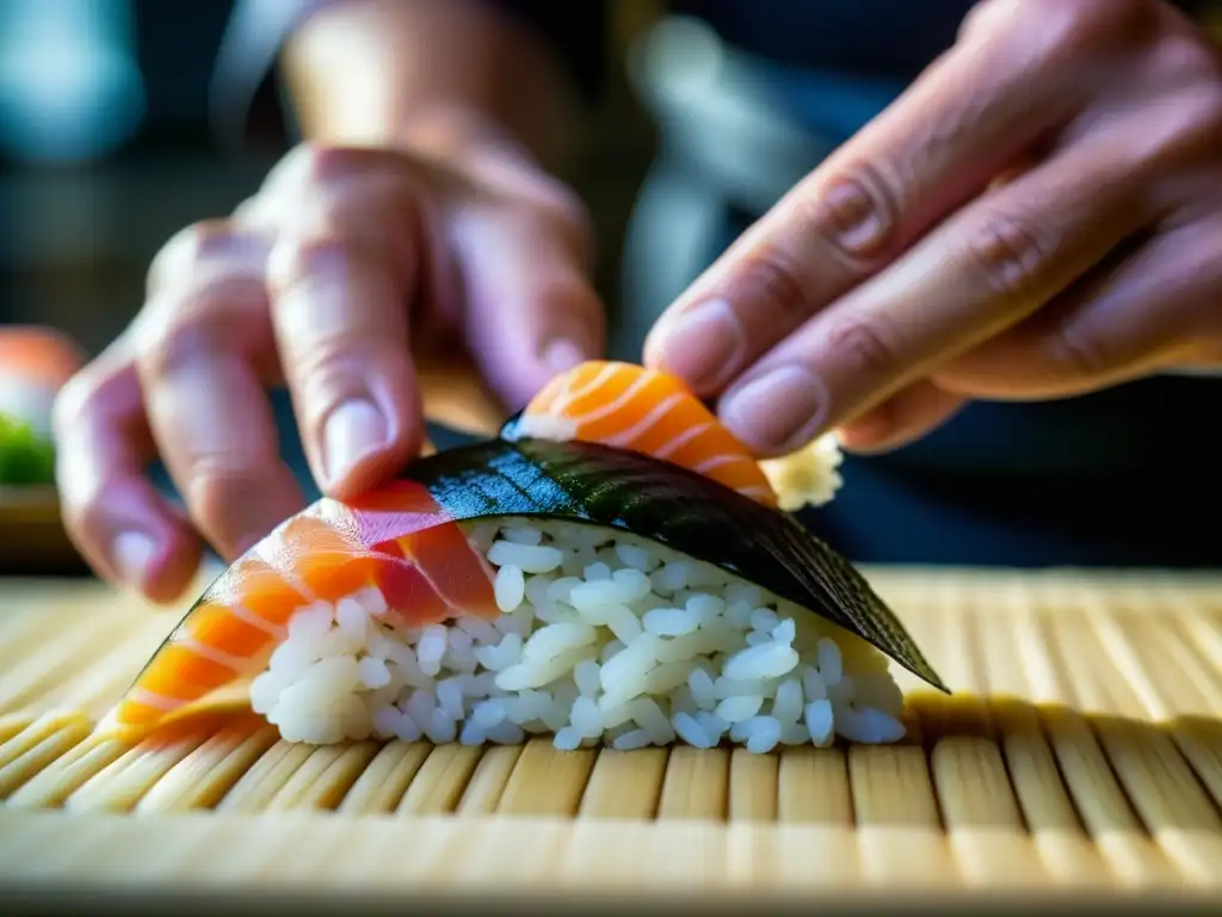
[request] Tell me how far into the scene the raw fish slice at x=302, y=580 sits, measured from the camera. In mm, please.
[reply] 294
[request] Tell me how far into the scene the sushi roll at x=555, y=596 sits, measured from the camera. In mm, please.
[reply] 293
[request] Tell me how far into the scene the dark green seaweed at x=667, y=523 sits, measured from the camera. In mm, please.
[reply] 280
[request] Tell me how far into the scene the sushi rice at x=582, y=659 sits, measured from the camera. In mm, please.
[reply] 292
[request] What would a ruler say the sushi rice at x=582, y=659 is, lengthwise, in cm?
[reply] 9.2
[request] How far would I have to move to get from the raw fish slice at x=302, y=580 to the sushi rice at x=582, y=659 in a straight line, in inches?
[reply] 1.7
